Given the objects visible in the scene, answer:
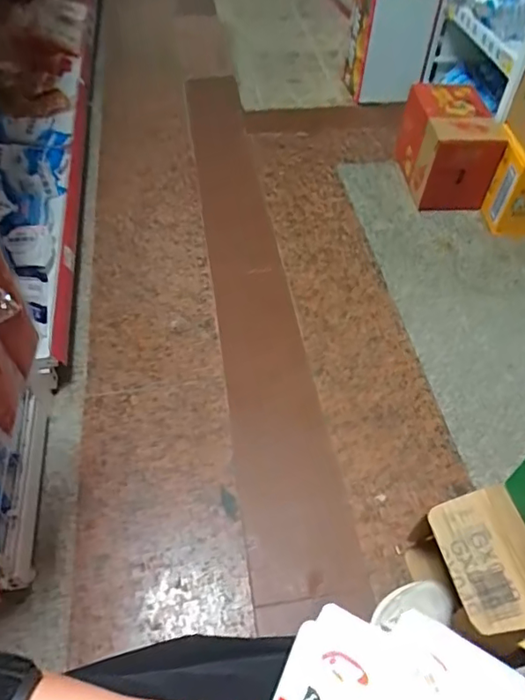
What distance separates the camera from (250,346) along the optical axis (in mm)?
1187

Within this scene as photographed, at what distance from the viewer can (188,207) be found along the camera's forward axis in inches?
59.32

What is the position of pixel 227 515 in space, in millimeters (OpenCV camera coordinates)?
(-63, 301, 977)

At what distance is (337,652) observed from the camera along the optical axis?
26.7 cm

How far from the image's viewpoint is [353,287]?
1.350 meters

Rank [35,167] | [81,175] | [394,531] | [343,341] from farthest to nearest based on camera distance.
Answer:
[81,175], [35,167], [343,341], [394,531]

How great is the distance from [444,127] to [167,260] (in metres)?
0.801

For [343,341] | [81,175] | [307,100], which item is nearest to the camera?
[343,341]

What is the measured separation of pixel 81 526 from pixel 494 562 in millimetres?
680

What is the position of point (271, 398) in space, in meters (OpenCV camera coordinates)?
(0.019, 0.102, 1.116)

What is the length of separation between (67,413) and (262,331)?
44.5cm

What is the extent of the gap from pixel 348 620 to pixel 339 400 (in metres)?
0.868

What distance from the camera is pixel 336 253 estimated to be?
4.669ft

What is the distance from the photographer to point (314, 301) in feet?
4.340

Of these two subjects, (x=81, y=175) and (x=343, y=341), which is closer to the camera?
(x=343, y=341)

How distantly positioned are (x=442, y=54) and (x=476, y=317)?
1.107 m

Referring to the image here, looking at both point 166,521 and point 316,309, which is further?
point 316,309

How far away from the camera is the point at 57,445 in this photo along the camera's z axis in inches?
41.21

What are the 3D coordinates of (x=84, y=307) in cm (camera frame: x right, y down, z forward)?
(-43.2, -10.3, 129.8)

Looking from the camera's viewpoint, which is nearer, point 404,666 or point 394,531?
point 404,666

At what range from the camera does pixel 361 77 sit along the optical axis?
1899mm

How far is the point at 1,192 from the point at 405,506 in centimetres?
110.9

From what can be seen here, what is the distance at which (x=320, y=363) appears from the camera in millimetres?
1196
